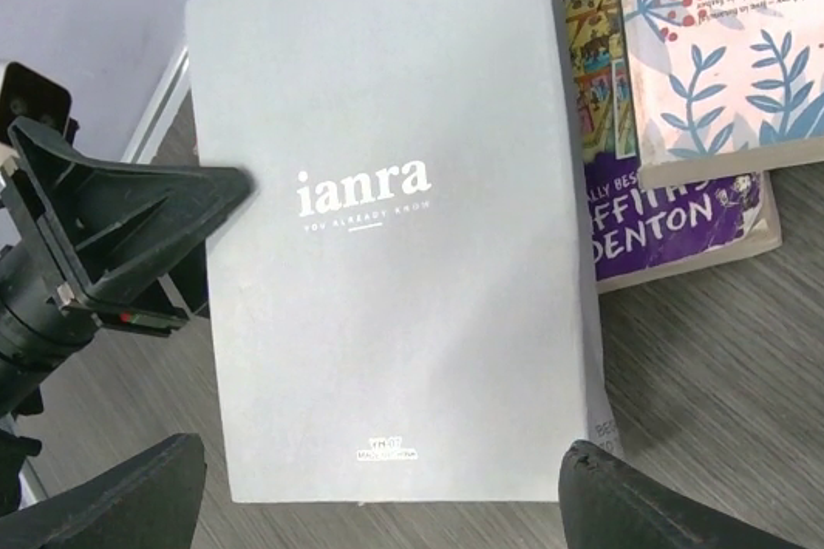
[request] With a tolerance of 3.2 centimeters, is the gripper pointed at the white book seen at (405, 305)? (Y/N)
[reply] N
[request] Along the viewing direction, how far away is the white book seen at (405, 305)? Use cm.
[reply] 25.3
